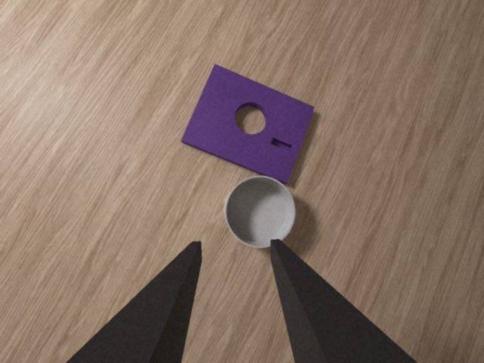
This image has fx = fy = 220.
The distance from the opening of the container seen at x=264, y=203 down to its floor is 1.3 inches.
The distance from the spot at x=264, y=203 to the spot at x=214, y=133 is 4.6 inches.
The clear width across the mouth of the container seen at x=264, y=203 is 3.2 inches.
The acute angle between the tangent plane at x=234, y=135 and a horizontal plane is 0°.
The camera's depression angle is 82°.
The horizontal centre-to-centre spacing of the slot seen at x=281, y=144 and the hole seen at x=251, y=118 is 2.2 inches.
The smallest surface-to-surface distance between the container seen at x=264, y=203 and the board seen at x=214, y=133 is 0.2 inches.
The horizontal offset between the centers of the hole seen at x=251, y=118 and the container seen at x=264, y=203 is 5.0 inches.
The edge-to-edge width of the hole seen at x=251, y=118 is 1.8 inches.
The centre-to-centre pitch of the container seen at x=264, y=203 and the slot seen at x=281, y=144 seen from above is 3.8 inches.
